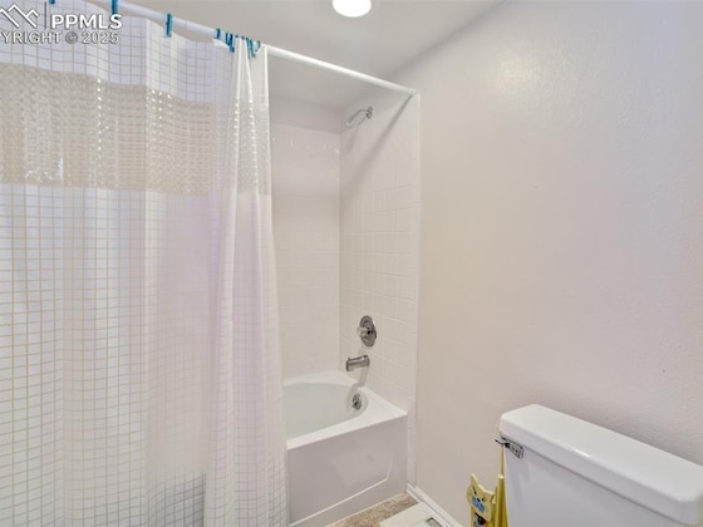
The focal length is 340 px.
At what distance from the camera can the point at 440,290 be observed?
1.55m

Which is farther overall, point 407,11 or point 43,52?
point 407,11

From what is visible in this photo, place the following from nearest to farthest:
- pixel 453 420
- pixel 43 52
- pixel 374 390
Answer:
pixel 43 52 → pixel 453 420 → pixel 374 390

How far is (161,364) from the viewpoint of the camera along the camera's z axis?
3.86 feet

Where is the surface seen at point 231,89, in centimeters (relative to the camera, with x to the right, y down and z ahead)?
(-41, -60, 121)

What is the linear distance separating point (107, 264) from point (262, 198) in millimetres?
513

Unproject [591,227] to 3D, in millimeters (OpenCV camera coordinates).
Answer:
(718, -107, 988)

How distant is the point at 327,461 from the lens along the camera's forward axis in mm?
1522

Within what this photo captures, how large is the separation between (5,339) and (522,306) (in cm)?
155

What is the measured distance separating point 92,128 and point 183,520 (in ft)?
4.36

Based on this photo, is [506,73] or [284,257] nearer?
[506,73]

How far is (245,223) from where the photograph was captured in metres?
1.23

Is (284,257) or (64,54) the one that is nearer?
(64,54)

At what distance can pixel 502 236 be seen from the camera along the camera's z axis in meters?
1.25

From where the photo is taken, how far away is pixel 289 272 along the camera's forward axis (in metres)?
2.23

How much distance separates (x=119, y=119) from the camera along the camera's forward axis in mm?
1079

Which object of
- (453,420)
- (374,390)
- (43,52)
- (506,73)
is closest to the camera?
(43,52)

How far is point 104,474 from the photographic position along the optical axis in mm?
1080

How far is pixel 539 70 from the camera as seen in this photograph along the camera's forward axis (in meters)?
1.14

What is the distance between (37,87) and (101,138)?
18 centimetres

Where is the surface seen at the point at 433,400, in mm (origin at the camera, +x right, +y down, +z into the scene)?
(391, 646, 1595)

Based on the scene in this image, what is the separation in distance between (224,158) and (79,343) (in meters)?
0.72

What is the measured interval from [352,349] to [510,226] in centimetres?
136
